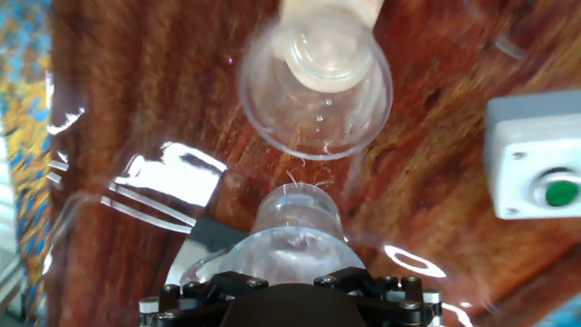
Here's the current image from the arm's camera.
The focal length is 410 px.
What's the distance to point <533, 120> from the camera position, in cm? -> Maybe 30.3 centimetres.
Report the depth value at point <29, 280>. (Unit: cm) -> It's 61.4 centimetres away.
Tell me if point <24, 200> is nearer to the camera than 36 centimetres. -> nope
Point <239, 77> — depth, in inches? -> 14.7 inches or so.
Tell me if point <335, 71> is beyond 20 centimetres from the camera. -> yep
